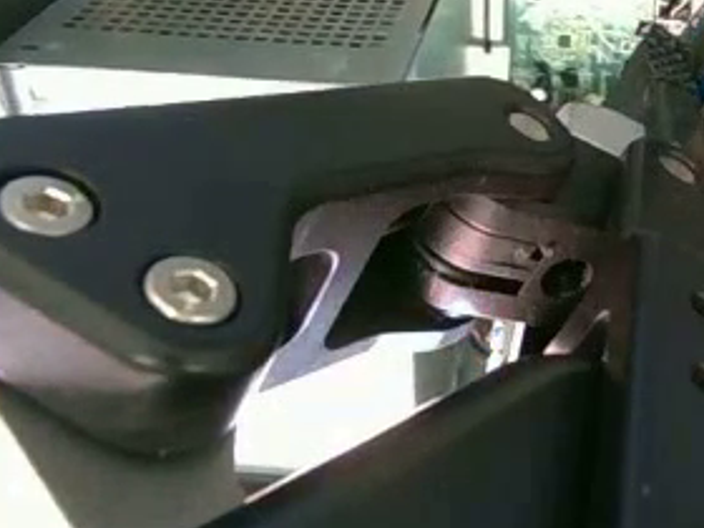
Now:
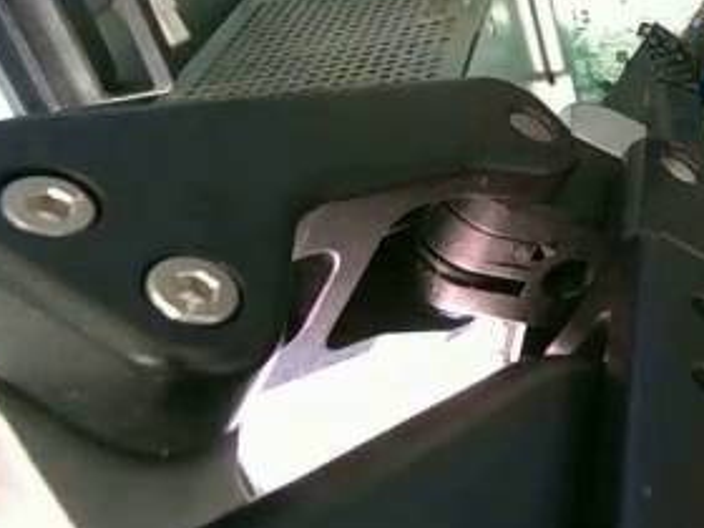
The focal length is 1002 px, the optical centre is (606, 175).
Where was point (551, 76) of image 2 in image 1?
[488, 44]
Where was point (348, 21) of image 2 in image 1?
out of view
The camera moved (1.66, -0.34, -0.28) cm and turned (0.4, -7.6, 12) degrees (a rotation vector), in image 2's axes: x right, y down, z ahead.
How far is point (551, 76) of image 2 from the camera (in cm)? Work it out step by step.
Match in image 1: (488, 44)
Lens distortion: small
Without the rotation = (488, 44) rotated by (-0.4, 7.6, -12) degrees = (597, 65)
Parallax in x = 597 - 551 = 46 px
Pixels from centre = 597 - 606 = -9 px
Depth = (focal length × move right - pixels from centre × move ahead) / parallax = (1002 × 1.66 - (-9) × (-0.28)) / 46 = (1663.32 - 2.52) / 46 = 1660.8 / 46 = 36.1 cm
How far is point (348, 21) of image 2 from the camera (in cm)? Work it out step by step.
Match in image 1: out of view, so can't triangulate
Depth ≈ 28.7 cm
